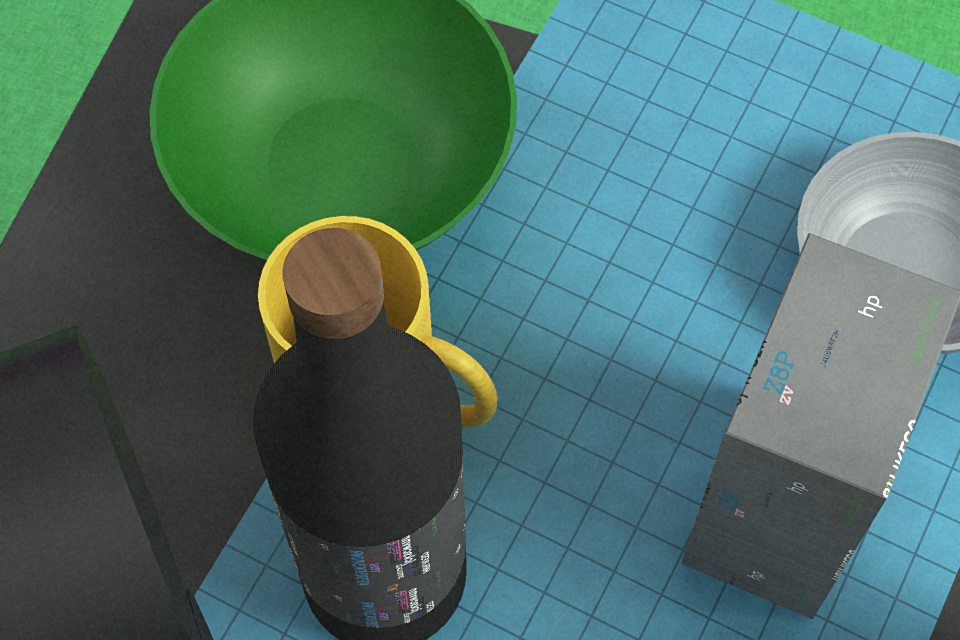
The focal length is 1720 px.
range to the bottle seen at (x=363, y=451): 0.590 meters
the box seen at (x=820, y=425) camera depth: 0.651 meters
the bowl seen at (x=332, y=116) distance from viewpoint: 0.898 meters
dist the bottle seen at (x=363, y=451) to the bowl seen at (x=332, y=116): 0.345 meters
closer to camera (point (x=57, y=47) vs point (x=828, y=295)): Point (x=828, y=295)
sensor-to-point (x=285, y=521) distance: 0.663 meters
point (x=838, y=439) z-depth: 0.648 meters
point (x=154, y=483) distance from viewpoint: 0.814 meters
